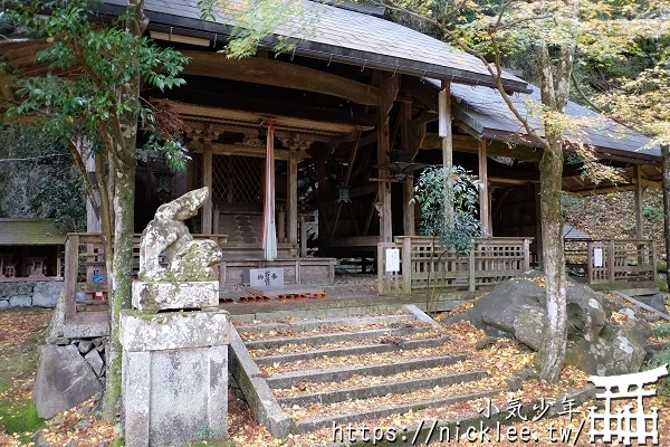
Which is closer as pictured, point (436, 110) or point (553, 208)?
point (553, 208)

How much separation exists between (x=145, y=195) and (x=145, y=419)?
11169 millimetres

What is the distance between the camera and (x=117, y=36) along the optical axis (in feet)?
15.1

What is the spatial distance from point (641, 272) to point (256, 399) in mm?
11277

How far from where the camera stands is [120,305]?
5246 millimetres

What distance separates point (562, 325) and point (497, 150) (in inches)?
301

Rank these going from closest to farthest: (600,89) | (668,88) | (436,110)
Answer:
1. (668,88)
2. (436,110)
3. (600,89)

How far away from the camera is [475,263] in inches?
369

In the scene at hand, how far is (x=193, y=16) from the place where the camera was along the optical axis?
7383 millimetres

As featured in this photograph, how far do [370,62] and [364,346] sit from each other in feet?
16.0

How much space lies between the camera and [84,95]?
496cm

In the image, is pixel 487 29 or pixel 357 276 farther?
pixel 357 276

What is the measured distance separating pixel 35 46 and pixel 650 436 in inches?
347

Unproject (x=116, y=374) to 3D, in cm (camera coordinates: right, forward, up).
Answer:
(-243, 520, -168)

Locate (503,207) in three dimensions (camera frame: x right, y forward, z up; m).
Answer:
(6.33, 17.59, 0.61)

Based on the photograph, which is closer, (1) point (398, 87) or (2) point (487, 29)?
(2) point (487, 29)

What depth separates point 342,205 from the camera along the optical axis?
1462cm

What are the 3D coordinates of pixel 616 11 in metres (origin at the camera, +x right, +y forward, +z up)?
(5.03, 8.34, 3.77)

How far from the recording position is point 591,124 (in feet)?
23.4

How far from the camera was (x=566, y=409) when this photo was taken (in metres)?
5.65

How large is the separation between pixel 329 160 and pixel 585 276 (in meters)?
7.60

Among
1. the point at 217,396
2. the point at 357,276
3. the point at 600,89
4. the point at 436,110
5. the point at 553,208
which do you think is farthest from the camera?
the point at 600,89

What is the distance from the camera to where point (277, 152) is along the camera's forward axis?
1143 centimetres
